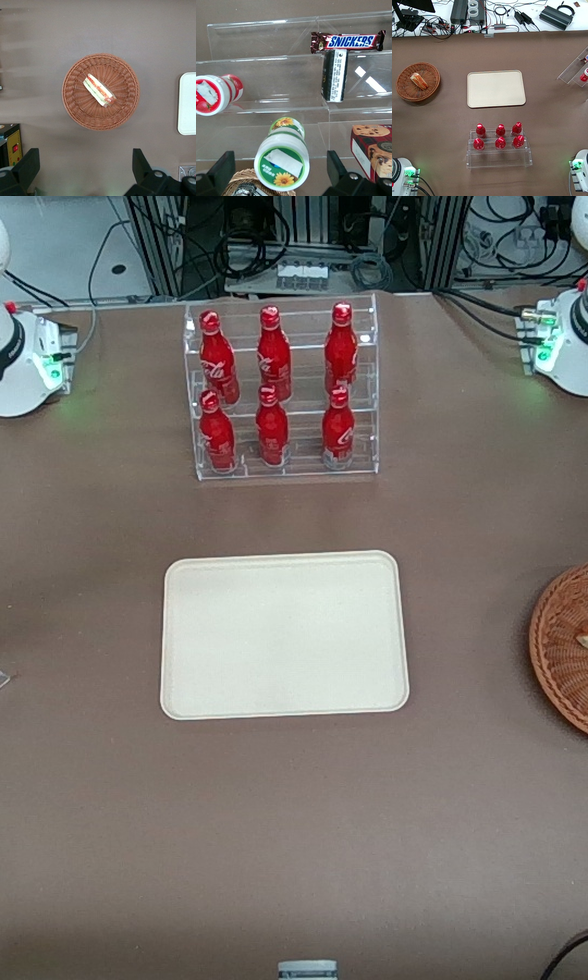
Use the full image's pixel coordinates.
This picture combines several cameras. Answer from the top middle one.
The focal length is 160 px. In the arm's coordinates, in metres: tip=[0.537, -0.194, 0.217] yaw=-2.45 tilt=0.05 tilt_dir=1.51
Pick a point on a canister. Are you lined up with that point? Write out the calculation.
Canister: at (282, 159)
Where the gripper would land: (281, 152)
Gap right in the image ≈ 0.001 m
Gap up in the image ≈ -0.003 m
Image right, in the arm's axes = (cos(yaw), sin(yaw)) = (cos(-2.45), sin(-2.45)) = (-0.770, -0.638)
Image up, in the arm's axes = (-sin(yaw), cos(yaw)) = (0.638, -0.770)
Move = gap right × image right + gap up × image up = 0.001 × (-0.770, -0.638) + (-0.003) × (0.638, -0.770) = (-0.003, 0.002) m
Target = tip + move = (0.537, -0.194) + (-0.003, 0.002) = (0.534, -0.192) m
Length of the move = √((-0.003)² + 0.002²) = 0.004 m
Lined up (within 0.02 m)? 0.004 < 0.02, so yes
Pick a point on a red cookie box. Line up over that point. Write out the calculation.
Red cookie box: at (387, 153)
Where the gripper would land: (281, 152)
Gap right in the image ≈ 0.105 m
Gap up in the image ≈ -0.004 m
Image right, in the arm's axes = (cos(yaw), sin(yaw)) = (cos(-2.45), sin(-2.45)) = (-0.770, -0.638)
Image up, in the arm's axes = (-sin(yaw), cos(yaw)) = (0.638, -0.770)
Move = gap right × image right + gap up × image up = 0.105 × (-0.770, -0.638) + (-0.004) × (0.638, -0.770) = (-0.083, -0.064) m
Target = tip + move = (0.537, -0.194) + (-0.083, -0.064) = (0.454, -0.258) m
Length of the move = √((-0.083)² + (-0.064)²) = 0.105 m
Already lined up (within 0.02 m)? 0.105 ≥ 0.02, so no
